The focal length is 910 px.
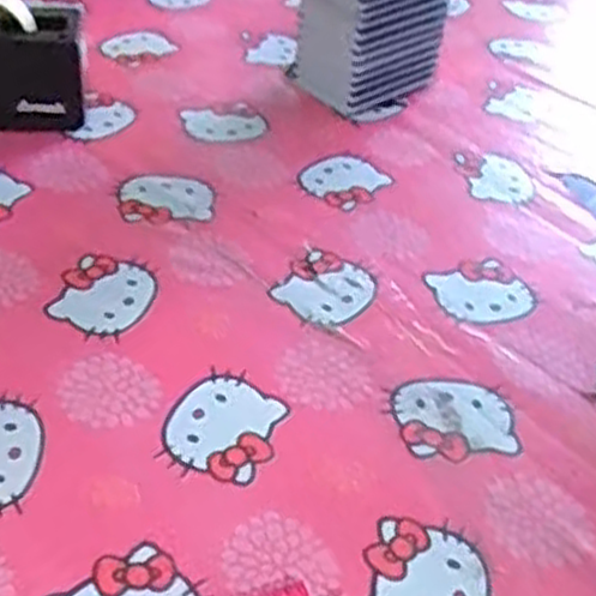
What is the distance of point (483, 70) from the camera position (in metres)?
1.023

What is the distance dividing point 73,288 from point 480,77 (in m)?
0.542

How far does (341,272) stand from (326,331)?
7.1 cm

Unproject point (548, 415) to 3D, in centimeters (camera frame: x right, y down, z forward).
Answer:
(17.3, 8.1, 62.1)

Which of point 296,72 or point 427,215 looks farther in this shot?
point 296,72

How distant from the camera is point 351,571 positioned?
52.4 centimetres

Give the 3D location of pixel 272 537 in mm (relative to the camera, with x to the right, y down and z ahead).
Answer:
(-14, 139, 536)

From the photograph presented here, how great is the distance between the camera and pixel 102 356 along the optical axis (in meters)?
0.636

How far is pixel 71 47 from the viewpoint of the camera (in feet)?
2.696

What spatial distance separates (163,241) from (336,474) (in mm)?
268

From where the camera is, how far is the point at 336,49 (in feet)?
2.916

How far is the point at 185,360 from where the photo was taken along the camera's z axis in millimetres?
636

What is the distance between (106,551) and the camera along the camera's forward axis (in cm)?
52.2

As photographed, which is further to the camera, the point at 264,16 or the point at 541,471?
the point at 264,16

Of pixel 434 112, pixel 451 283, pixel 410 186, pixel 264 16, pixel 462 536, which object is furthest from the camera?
pixel 264 16

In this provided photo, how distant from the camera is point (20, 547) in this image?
525 mm

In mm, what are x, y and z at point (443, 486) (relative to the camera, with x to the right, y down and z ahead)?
(91, 118, 571)

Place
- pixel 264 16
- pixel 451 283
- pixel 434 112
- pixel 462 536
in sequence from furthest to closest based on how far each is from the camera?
1. pixel 264 16
2. pixel 434 112
3. pixel 451 283
4. pixel 462 536

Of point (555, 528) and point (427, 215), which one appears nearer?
point (555, 528)

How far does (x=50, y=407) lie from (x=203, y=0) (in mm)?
656

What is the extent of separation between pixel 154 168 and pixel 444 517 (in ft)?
1.397

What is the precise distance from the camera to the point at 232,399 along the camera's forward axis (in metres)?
0.614

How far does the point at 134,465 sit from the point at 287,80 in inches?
20.56
